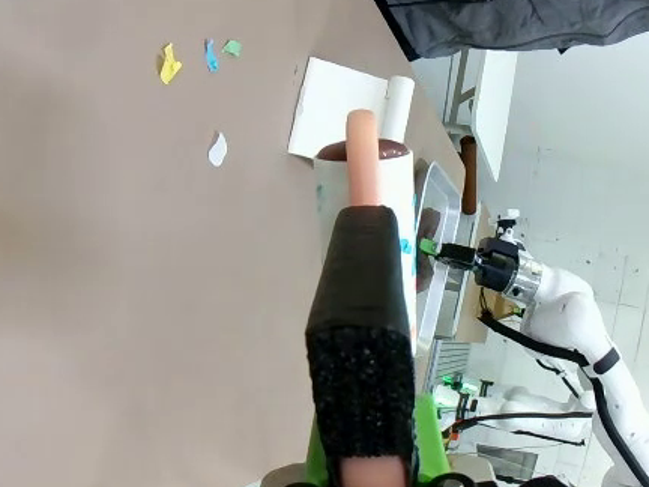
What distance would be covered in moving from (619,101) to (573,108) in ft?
1.27

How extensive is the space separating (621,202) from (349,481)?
4367mm

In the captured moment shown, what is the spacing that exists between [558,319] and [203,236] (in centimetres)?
64.7

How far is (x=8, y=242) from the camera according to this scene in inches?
10.54

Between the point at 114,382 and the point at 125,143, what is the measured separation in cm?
16.5

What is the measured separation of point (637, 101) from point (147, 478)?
11.440 feet

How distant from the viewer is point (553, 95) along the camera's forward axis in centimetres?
335.4

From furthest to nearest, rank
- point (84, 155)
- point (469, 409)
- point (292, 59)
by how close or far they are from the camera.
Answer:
1. point (469, 409)
2. point (292, 59)
3. point (84, 155)

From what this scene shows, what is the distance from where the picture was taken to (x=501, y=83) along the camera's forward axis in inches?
66.51

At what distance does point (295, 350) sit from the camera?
615mm

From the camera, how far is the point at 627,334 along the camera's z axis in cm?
355.8

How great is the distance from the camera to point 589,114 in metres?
3.35

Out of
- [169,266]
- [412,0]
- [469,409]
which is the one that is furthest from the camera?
[469,409]

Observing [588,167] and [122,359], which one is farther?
[588,167]

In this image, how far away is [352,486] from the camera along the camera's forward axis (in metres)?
0.10

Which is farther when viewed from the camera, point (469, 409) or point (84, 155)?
point (469, 409)

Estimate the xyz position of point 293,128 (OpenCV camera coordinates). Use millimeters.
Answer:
(-31, -114, 528)

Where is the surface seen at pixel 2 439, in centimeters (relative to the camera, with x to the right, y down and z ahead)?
(-19.5, 11.0, 27.0)

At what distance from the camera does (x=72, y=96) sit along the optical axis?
29.2 cm

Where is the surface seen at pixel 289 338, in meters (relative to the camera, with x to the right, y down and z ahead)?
(-0.040, 0.105, 0.594)

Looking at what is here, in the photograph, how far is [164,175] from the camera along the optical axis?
0.38m

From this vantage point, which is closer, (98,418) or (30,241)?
(30,241)

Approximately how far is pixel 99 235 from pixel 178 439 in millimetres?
199
